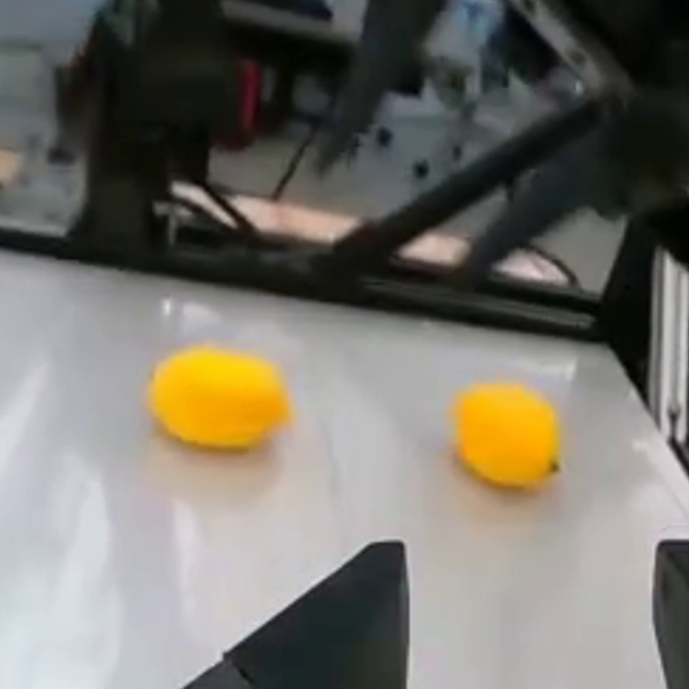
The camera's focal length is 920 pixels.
(1) For someone behind the camera facing the same way, is the plump orange-yellow lemon-shaped toy fruit at 506,424 on their left-hand side?
Solution: No.
(2) Would someone who claims the plump orange-yellow lemon-shaped toy fruit at 506,424 lies left of the image centre be mistaken?
Solution: Yes.
